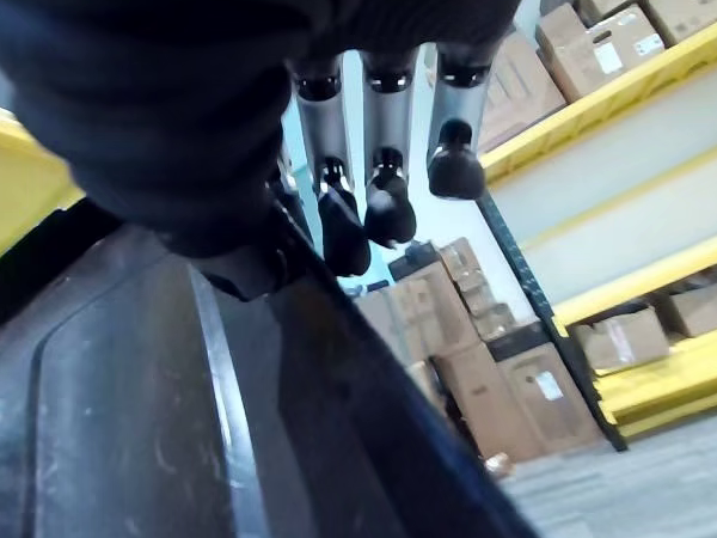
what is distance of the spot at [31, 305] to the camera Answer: 23.1 centimeters
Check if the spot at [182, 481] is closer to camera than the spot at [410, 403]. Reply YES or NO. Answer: NO
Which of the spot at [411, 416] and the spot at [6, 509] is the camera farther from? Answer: the spot at [6, 509]
